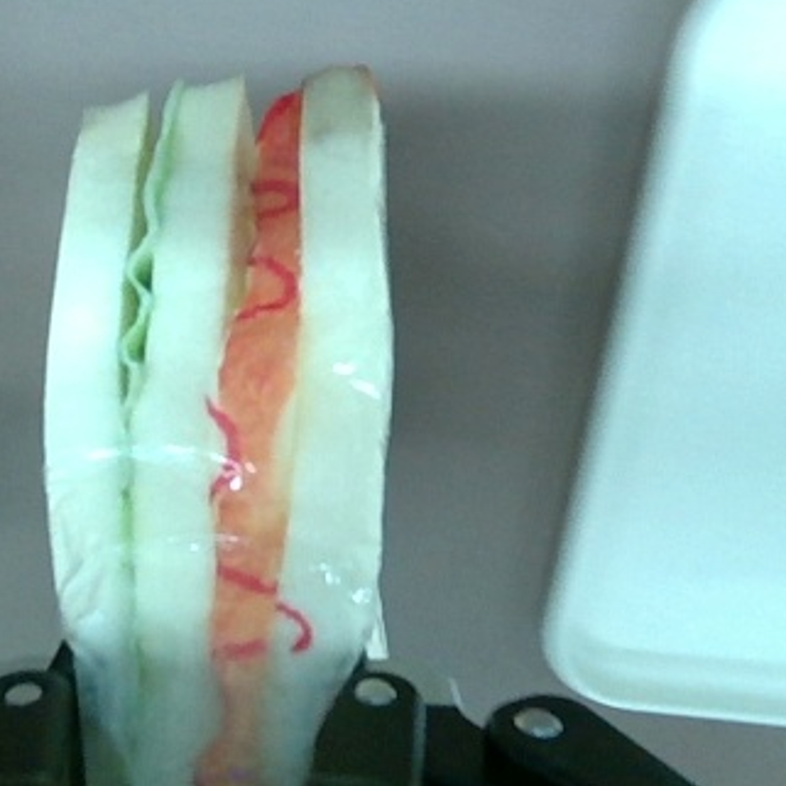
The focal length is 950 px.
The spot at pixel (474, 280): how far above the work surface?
It's 0.000 m up.
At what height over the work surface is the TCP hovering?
The tips are 0.158 m up.
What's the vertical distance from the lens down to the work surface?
It's 0.292 m up.
